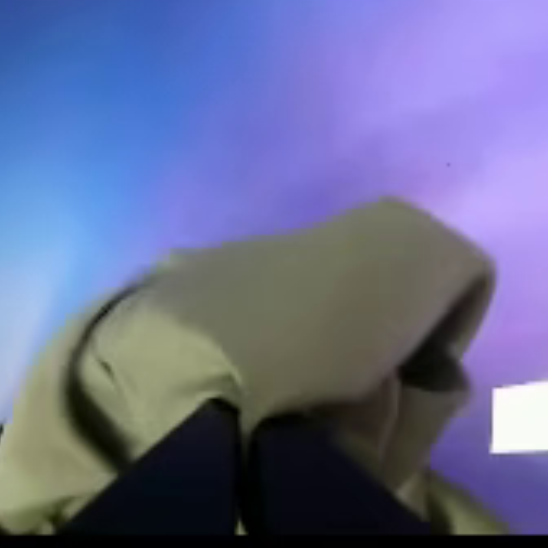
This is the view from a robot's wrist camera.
in the picture how much farther away the surface at [481, 200] is than the surface at [174, 477]
No need to be exact.
=> 0.21 m
does the surface at [526, 167] exceed 0.13 m in distance from the camera
=> yep
Camera-to-surface at [536, 63] range? No need to be exact.
=> 0.31 m
the depth at the surface at [487, 216]? No need to be exact.
=> 0.32 m
From this vantage point, how far off is the surface at [269, 141]? No need to be exact.
=> 0.36 m
How much distance lies between the surface at [269, 141] and the surface at [481, 200], point to point? No need to be exact.
=> 0.10 m
Under 0.9 m from the camera, the surface at [229, 44]?
=> yep
